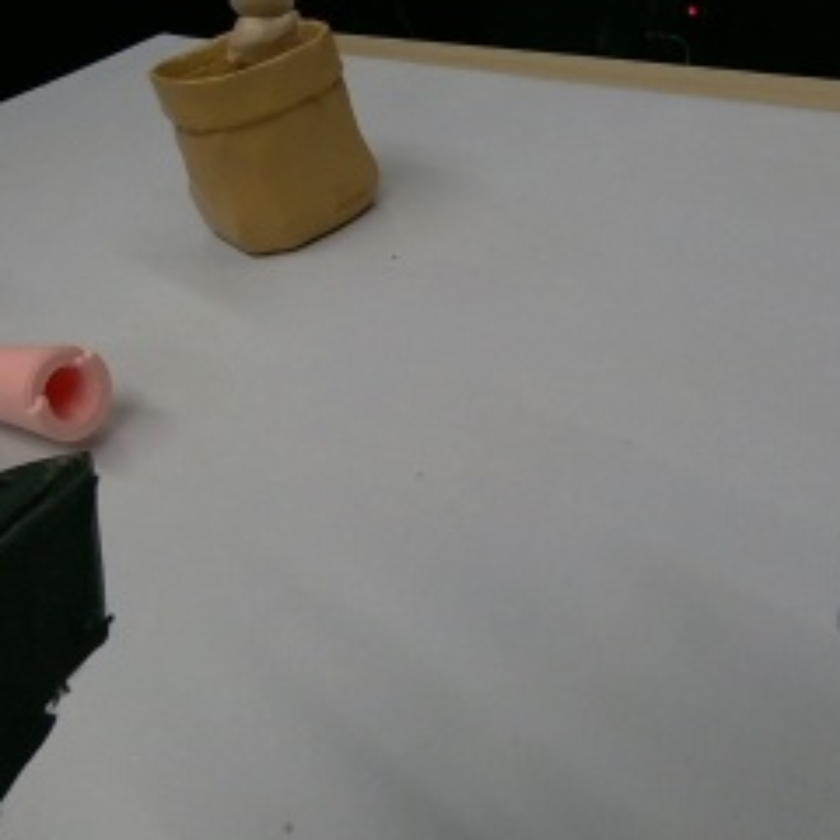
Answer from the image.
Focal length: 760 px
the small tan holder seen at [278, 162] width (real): 7.3 cm
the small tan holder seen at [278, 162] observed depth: 30.8 cm
